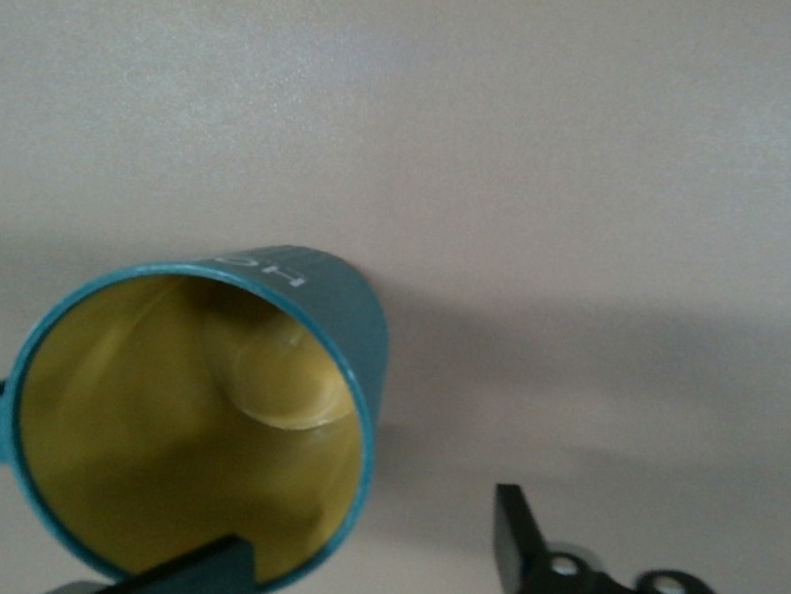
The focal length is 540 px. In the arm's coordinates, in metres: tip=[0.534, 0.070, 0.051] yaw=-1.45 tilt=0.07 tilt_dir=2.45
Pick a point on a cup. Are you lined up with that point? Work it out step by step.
Cup: at (189, 404)
Where the gripper would land: (391, 433)
Gap right in the picture ≈ -0.073 m
Gap up in the picture ≈ 0.019 m
Picture right, in the arm's axes = (cos(yaw), sin(yaw)) = (cos(-1.45), sin(-1.45)) = (0.121, -0.993)
Picture up, in the arm's axes = (-sin(yaw), cos(yaw)) = (0.993, 0.121)
Move = gap right × picture right + gap up × picture up = -0.073 × (0.121, -0.993) + 0.019 × (0.993, 0.121) = (0.010, 0.075) m
New position = tip + move = (0.534, 0.070) + (0.010, 0.075) = (0.544, 0.145) m
Length of the move = √(0.010² + 0.075²) = 0.076 m
Lined up (within 0.02 m)? 0.076 ≥ 0.02, so no
